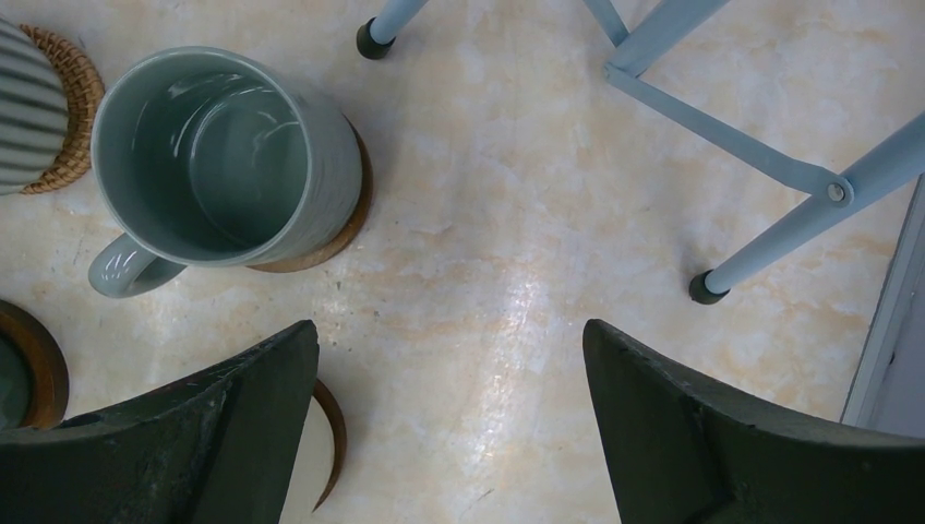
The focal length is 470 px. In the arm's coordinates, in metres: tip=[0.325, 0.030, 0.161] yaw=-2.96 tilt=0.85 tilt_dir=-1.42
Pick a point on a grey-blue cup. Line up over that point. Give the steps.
Grey-blue cup: at (226, 150)
Spot straight below the gripper: (446, 292)
Error right in the image ≈ -0.126 m
Error up in the image ≈ 0.083 m
Image right, in the arm's axes = (cos(yaw), sin(yaw)) = (cos(-2.96), sin(-2.96)) = (-0.984, -0.181)
Image up, in the arm's axes = (-sin(yaw), cos(yaw)) = (0.181, -0.984)
Move = error right × image right + error up × image up = -0.126 × (-0.984, -0.181) + 0.083 × (0.181, -0.984) = (0.139, -0.059) m
Target = tip + move = (0.325, 0.030) + (0.139, -0.059) = (0.464, -0.029) m
Distance to move = √(0.139² + (-0.059)²) = 0.151 m
Lined up before moving (within 0.02 m)? 0.151 ≥ 0.02, so no
